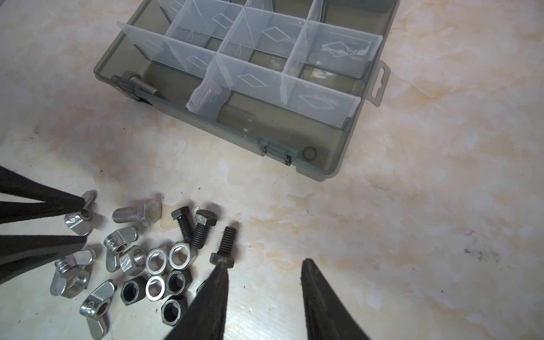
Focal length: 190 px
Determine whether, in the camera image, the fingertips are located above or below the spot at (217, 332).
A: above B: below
A
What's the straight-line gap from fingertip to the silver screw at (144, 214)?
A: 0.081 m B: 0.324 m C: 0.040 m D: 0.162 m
D
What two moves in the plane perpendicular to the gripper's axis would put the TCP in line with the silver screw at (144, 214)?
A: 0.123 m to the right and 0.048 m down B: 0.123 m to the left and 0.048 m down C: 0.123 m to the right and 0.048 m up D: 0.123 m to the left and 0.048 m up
B
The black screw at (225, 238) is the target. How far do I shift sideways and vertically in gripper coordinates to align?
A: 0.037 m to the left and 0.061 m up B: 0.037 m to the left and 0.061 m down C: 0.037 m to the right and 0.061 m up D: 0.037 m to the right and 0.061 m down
B
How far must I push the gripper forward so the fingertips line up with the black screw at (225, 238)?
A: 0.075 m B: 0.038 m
A
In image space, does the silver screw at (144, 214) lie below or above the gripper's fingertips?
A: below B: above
B
